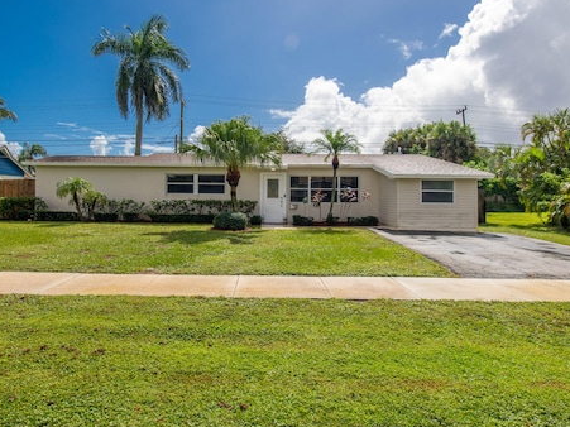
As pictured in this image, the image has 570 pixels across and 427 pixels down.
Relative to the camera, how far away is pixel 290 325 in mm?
4120

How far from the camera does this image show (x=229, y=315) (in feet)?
14.3

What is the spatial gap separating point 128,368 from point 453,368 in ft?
8.91

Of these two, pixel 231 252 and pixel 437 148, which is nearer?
pixel 231 252

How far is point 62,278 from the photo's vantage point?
585cm

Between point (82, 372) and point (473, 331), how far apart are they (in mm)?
3872

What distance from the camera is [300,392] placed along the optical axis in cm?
278

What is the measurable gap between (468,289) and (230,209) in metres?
11.5

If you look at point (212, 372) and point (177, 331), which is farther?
point (177, 331)

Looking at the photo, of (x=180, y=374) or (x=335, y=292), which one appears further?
(x=335, y=292)

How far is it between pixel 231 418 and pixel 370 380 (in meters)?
1.16

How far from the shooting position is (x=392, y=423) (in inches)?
97.4

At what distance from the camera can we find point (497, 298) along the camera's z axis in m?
5.51

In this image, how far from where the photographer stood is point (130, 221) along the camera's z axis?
15.8 m

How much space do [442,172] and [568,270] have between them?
8167mm

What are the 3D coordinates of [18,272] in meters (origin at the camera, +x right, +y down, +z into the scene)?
(-4.78, 1.05, 6.14)

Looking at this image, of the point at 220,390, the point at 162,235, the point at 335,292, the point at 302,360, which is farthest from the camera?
the point at 162,235

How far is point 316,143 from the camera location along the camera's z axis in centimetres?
1560

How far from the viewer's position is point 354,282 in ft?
20.1

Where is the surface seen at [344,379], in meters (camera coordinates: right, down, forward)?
(0.45, 1.30, 2.99)

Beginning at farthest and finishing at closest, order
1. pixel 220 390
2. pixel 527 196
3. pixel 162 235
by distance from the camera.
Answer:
pixel 527 196, pixel 162 235, pixel 220 390

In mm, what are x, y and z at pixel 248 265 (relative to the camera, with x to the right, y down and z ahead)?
(-745, 1011, 7130)

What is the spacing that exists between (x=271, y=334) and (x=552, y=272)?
6.28 metres
